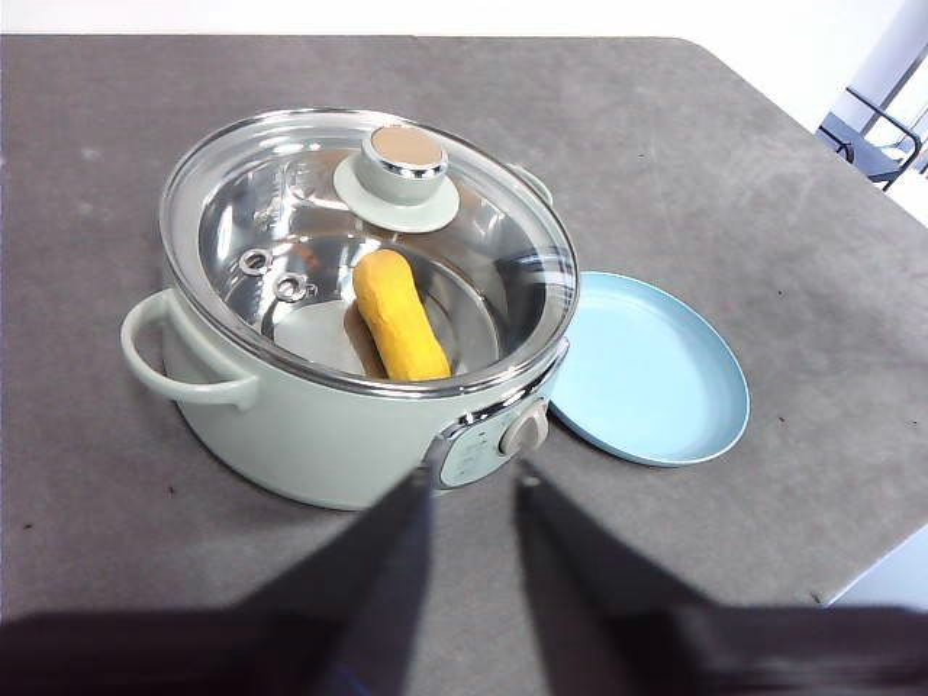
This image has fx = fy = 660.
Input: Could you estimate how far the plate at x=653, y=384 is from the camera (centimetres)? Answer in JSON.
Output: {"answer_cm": 55.1}
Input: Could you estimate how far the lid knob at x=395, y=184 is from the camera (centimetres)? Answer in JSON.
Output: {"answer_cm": 34.1}
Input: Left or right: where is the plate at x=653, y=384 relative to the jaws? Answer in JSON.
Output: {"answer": "right"}
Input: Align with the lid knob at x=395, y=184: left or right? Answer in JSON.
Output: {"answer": "left"}
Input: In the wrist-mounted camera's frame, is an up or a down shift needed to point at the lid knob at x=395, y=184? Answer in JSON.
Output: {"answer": "up"}
